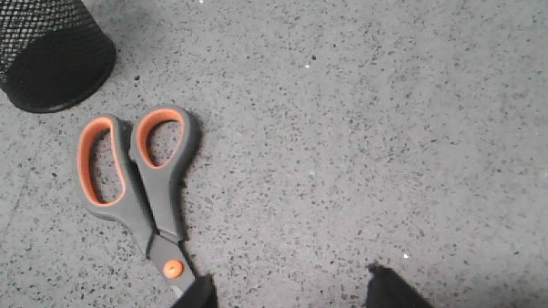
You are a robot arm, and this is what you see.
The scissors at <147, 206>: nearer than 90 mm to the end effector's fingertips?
Nope
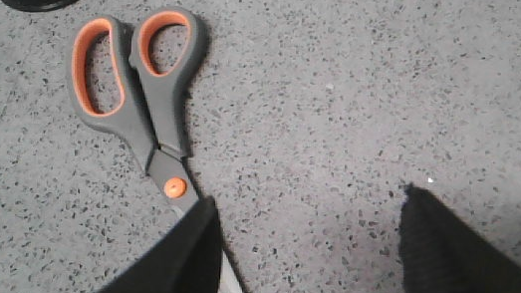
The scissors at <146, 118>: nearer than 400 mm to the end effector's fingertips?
Yep
